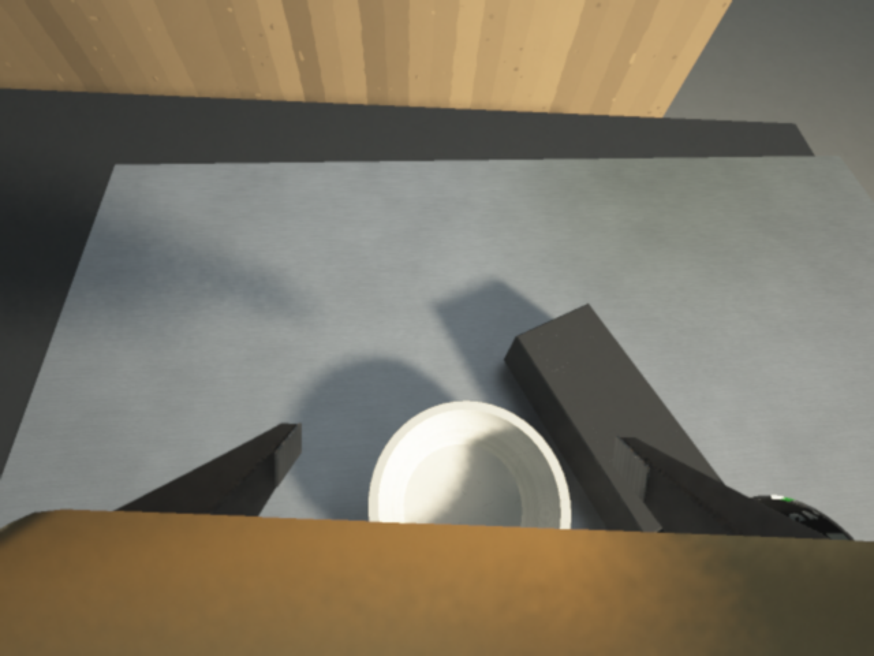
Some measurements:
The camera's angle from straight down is 27 degrees.
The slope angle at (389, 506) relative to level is 67 degrees.
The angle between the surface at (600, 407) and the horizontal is 0 degrees.
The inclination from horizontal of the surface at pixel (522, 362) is 90 degrees.
